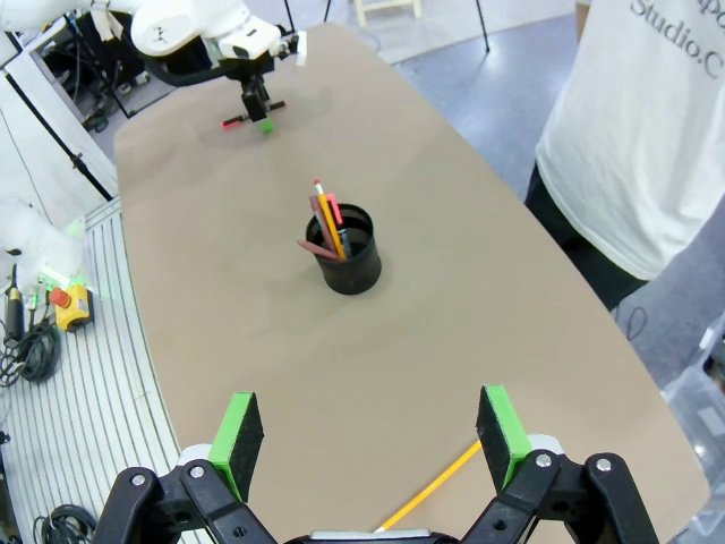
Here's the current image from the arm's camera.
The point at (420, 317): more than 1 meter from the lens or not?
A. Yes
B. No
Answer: B. No
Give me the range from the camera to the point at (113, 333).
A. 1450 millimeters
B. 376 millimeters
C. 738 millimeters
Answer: C. 738 millimeters
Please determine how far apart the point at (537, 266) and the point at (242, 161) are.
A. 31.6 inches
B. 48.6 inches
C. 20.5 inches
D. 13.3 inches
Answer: C. 20.5 inches
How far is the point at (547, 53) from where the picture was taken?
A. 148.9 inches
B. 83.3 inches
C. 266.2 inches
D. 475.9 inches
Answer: B. 83.3 inches
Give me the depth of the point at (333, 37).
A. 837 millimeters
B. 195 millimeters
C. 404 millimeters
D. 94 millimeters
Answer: A. 837 millimeters
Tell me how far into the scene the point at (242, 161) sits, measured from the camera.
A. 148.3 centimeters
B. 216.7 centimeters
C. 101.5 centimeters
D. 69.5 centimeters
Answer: D. 69.5 centimeters
